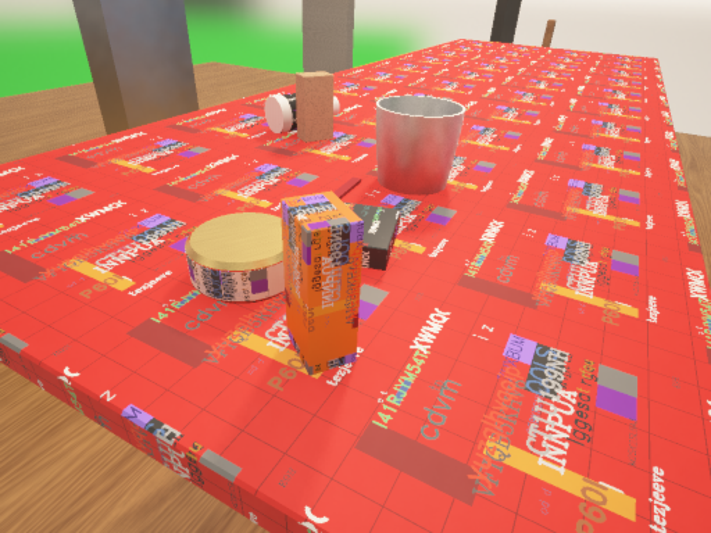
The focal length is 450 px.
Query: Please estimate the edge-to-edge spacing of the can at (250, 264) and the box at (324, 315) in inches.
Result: Around 1.5 in.
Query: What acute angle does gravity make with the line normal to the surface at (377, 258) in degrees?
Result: Around 90°.
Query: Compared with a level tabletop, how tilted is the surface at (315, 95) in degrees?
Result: Around 90°.
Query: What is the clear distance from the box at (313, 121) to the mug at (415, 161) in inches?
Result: Around 4.8 in.
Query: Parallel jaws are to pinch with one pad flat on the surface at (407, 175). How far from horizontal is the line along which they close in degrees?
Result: Around 7°.
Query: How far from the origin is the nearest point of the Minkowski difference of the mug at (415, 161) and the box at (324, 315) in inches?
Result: Around 9.0 in.
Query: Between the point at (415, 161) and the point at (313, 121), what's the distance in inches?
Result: Around 8.5 in.
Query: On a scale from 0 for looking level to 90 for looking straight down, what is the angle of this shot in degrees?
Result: Around 33°.
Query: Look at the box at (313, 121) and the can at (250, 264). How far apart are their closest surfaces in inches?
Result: Around 11.5 in.
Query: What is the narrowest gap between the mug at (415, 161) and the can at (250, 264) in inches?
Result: Around 6.7 in.
